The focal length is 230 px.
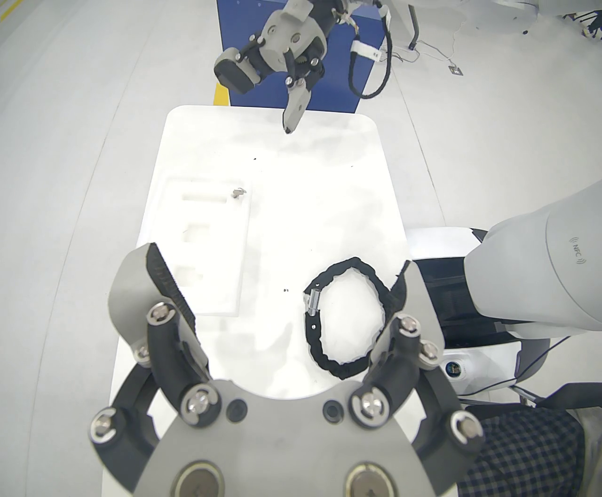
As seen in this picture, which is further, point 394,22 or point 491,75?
point 394,22

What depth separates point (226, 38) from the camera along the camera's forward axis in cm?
54.5

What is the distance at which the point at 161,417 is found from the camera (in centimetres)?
35.3

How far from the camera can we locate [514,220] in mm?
407

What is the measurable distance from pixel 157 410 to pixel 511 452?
716 millimetres

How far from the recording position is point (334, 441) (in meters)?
0.051

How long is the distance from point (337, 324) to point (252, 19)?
0.722 metres

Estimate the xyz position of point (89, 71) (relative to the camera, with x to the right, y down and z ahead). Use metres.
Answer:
(-1.460, -1.329, 1.495)

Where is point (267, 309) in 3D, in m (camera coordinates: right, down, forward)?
(-0.040, 0.110, 0.436)

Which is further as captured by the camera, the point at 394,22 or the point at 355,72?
the point at 394,22

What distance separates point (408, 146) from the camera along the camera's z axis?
1.509m

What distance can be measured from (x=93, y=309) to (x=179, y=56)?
186.3 cm

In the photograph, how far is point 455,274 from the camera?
0.813m

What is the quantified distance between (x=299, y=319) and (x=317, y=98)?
63.3cm

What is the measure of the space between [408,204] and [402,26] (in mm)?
2228

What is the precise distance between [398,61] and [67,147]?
259.4 centimetres

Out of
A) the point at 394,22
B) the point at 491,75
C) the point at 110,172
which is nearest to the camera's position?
the point at 110,172

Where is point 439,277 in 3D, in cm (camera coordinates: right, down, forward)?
(55.8, 9.2, 81.5)

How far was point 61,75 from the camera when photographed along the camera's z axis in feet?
4.828

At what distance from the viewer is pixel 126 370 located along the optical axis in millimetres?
370

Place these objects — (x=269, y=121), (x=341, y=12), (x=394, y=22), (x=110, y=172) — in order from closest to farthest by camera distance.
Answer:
(x=341, y=12), (x=269, y=121), (x=110, y=172), (x=394, y=22)

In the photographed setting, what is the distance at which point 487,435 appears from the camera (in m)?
0.471

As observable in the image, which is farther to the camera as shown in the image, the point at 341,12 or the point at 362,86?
the point at 362,86
